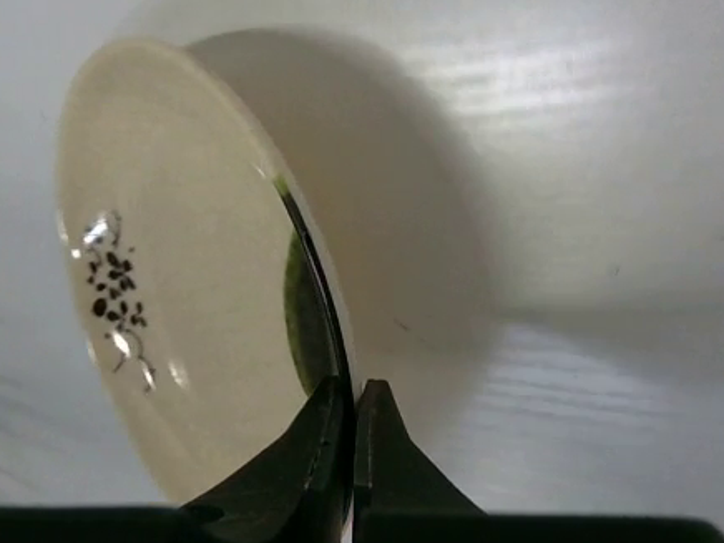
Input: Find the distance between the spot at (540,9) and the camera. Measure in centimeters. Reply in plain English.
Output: Around 13.7cm.
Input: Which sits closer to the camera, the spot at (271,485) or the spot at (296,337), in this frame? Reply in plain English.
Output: I'd say the spot at (271,485).
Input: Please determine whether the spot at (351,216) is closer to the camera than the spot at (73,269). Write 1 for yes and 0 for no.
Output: 1
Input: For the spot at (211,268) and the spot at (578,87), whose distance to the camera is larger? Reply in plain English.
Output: Probably the spot at (211,268).
